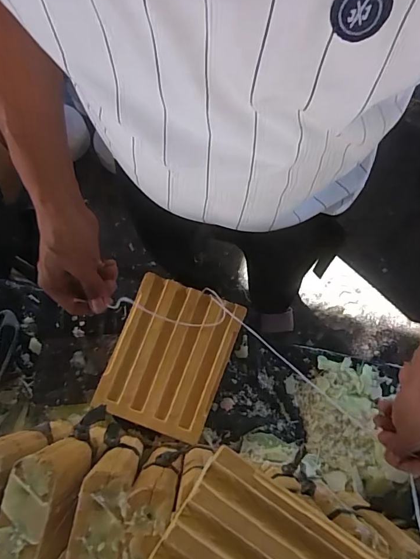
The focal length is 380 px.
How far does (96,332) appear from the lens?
597mm

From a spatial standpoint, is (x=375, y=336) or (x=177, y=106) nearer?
(x=177, y=106)

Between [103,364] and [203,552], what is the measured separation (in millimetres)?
323

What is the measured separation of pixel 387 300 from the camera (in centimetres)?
143.5

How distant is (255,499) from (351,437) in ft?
0.91

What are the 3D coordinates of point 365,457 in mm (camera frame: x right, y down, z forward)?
(226, 260, 547)

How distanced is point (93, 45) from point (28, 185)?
21.8cm

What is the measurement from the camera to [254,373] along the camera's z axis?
58.9 cm

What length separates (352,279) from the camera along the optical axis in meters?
1.45

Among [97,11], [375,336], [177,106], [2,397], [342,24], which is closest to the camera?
[342,24]

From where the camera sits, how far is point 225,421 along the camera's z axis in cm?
57.4

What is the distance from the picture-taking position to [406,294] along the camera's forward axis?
1442 mm

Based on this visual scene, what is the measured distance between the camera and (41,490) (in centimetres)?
35.2

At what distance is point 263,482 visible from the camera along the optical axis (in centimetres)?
33.1

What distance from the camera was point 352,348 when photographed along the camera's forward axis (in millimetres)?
1395

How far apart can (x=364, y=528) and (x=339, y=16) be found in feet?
1.35

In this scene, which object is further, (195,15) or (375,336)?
(375,336)

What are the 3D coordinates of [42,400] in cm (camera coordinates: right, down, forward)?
(-24.7, 18.0, 56.0)

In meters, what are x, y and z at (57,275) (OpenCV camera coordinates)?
(-0.169, -0.004, 0.424)

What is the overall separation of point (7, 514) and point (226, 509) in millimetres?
202

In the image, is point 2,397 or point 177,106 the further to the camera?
point 2,397

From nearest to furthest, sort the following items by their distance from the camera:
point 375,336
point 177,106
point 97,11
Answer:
point 97,11
point 177,106
point 375,336

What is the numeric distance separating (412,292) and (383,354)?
27.0 centimetres
